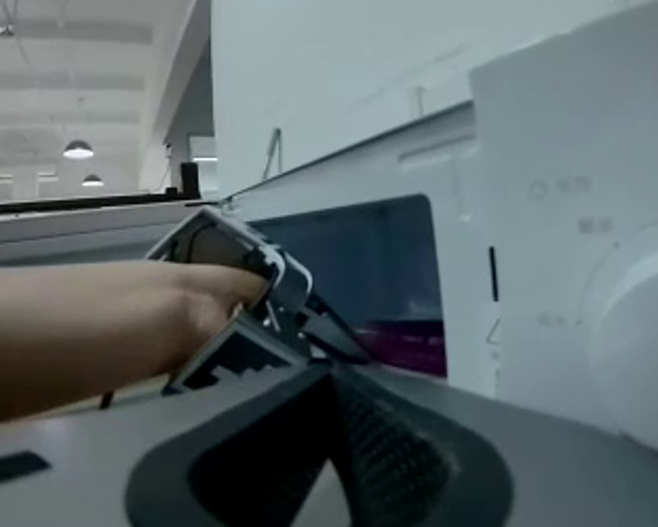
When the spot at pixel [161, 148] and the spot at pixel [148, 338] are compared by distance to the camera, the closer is the spot at pixel [148, 338].
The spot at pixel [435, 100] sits 47 centimetres from the camera.
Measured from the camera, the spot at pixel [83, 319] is 14 centimetres away.
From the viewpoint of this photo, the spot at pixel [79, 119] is 501 centimetres away.
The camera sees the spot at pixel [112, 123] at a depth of 557 centimetres.
